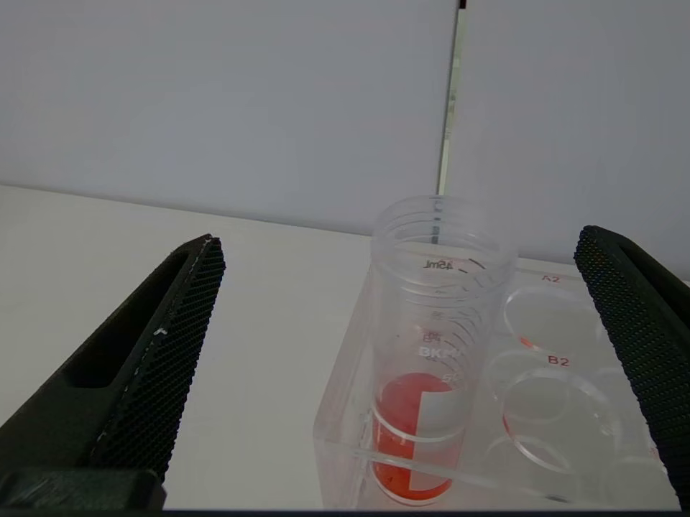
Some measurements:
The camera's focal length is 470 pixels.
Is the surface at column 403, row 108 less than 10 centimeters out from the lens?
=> No
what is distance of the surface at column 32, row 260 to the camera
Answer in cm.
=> Around 29.2 centimeters
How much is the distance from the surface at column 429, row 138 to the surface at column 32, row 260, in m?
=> Around 0.248 meters
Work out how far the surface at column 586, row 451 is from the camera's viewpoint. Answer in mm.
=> Around 169 millimeters
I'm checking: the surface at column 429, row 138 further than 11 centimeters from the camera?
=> Yes
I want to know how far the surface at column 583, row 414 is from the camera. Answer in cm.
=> Around 17.8 centimeters
